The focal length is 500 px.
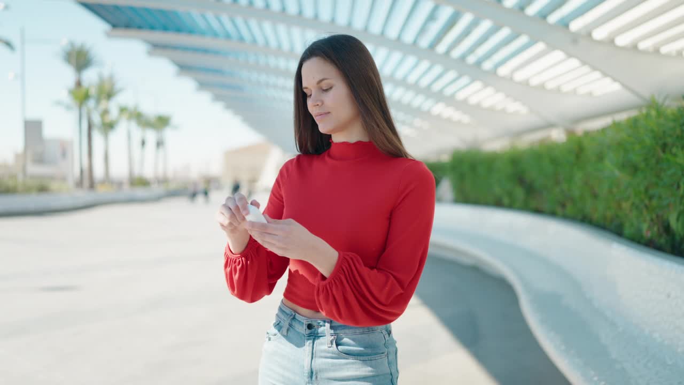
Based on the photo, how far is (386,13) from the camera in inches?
645

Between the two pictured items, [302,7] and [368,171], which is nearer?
[368,171]

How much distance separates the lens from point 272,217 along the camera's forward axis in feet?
5.31

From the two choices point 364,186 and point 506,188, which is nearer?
point 364,186

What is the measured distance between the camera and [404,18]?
16.5 m

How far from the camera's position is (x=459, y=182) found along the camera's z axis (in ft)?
36.7

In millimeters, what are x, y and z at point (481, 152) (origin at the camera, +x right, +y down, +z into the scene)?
(2858, -814, 10164)

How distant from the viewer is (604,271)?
3.79 m

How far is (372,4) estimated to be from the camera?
15.7 meters

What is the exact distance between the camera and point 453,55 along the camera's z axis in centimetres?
1898

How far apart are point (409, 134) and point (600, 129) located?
3456 cm

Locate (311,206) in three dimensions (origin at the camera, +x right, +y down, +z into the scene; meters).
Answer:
(-0.09, 0.04, 1.40)

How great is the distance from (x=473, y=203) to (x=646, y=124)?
7.00m

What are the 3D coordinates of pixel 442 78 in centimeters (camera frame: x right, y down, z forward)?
(468, -527, 2306)

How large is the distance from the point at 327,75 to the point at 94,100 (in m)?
42.3

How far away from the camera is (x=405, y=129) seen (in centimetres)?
3788

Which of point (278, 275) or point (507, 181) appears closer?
point (278, 275)

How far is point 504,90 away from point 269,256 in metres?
20.7

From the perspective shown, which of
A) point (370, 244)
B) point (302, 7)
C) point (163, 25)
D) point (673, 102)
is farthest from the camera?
point (163, 25)

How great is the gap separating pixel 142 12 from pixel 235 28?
374 centimetres

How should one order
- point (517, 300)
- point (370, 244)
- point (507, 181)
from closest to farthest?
point (370, 244) → point (517, 300) → point (507, 181)

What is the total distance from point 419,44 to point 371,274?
18911mm

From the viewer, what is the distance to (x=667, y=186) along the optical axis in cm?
332
